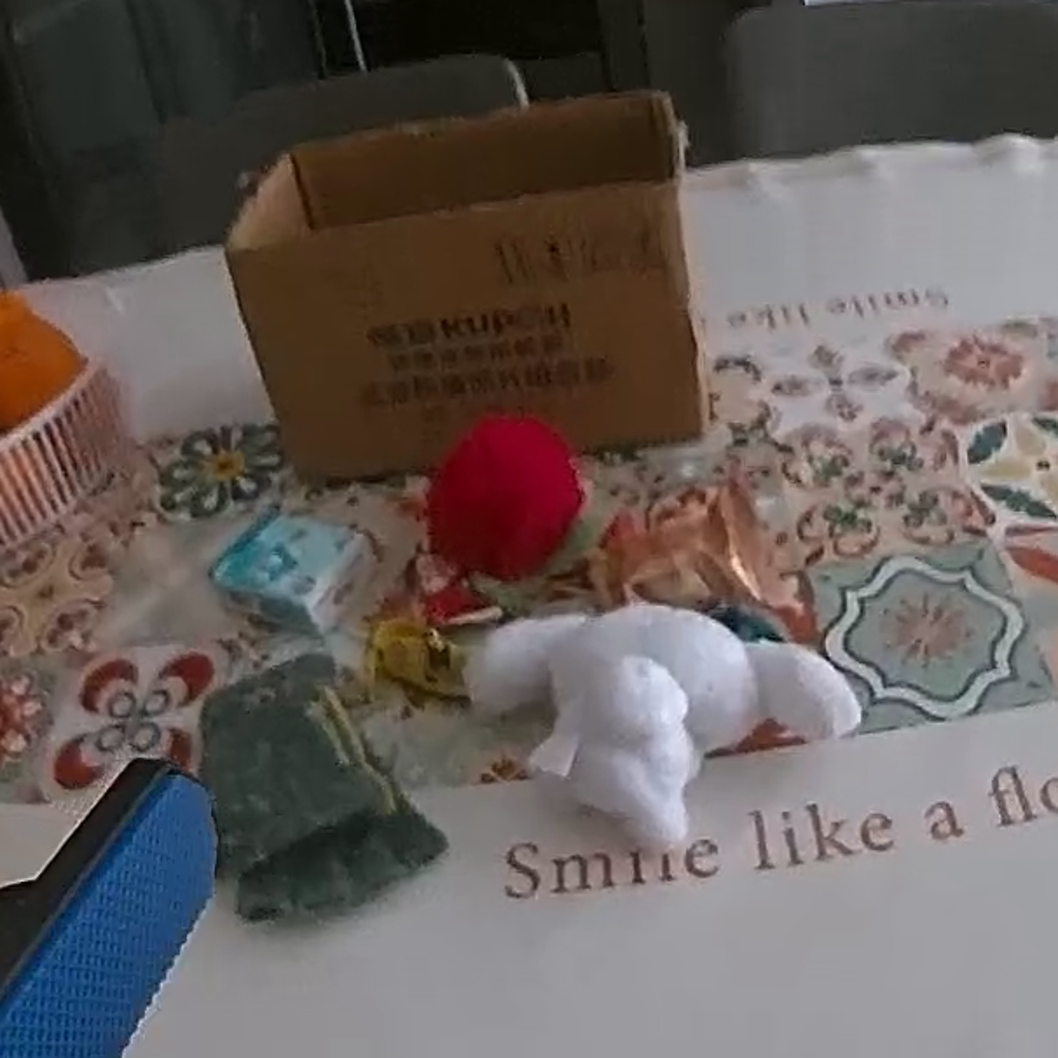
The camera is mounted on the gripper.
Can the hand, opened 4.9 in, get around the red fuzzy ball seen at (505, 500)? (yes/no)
Yes.
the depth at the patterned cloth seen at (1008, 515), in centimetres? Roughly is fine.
50 cm.
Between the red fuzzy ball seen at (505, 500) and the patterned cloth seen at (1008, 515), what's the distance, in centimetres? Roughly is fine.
24 cm.
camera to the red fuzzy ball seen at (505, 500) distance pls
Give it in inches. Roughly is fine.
19 in.
